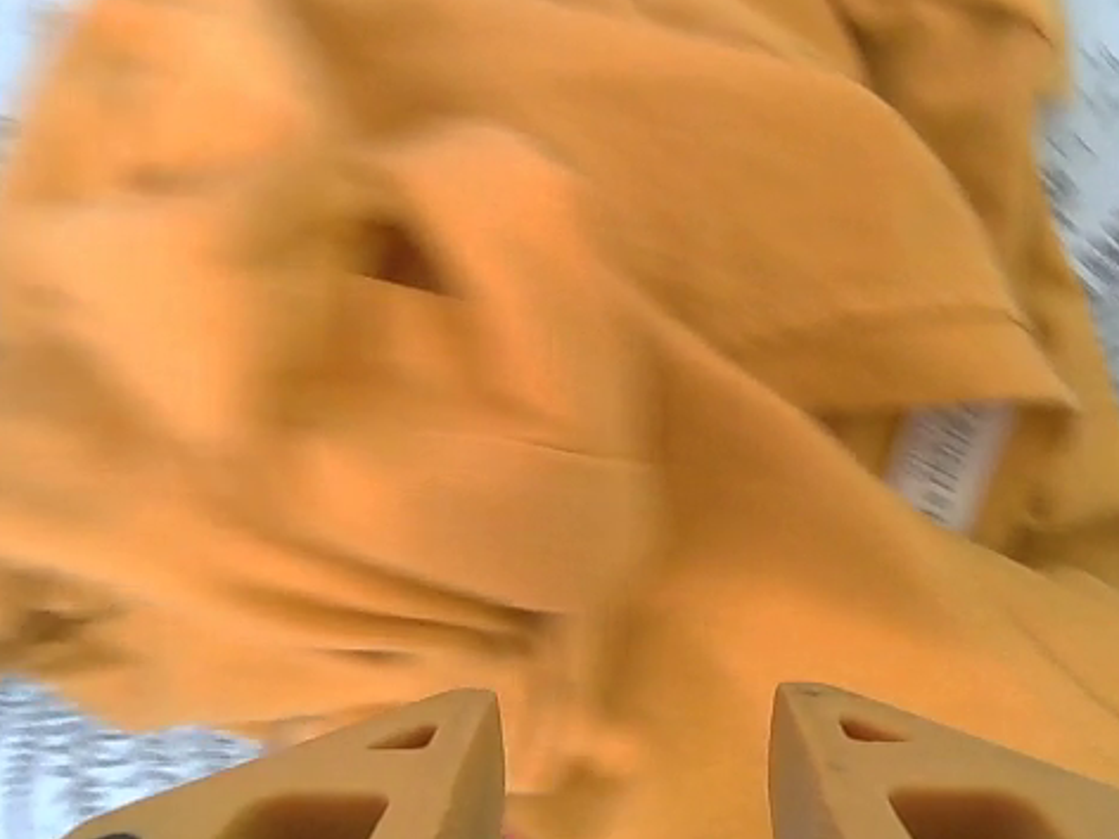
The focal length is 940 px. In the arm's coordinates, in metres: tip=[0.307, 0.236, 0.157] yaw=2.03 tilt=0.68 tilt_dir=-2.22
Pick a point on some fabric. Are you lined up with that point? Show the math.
Fabric: at (435, 214)
Where the gripper would land if lowered straight down: (758, 660)
Error right in the picture ≈ -0.031 m
Error up in the picture ≈ 0.061 m
Picture right, in the arm's axes = (cos(yaw), sin(yaw)) = (cos(2.03), sin(2.03)) = (-0.443, 0.896)
Picture up, in the arm's axes = (-sin(yaw), cos(yaw)) = (-0.896, -0.443)
Move = error right × picture right + error up × picture up = -0.031 × (-0.443, 0.896) + 0.061 × (-0.896, -0.443) = (-0.041, -0.055) m
Goal = tip + move = (0.307, 0.236) + (-0.041, -0.055) = (0.266, 0.181) m
Distance to move = √((-0.041)² + (-0.055)²) = 0.069 m
Lined up (within 0.02 m)? 0.069 ≥ 0.02, so no
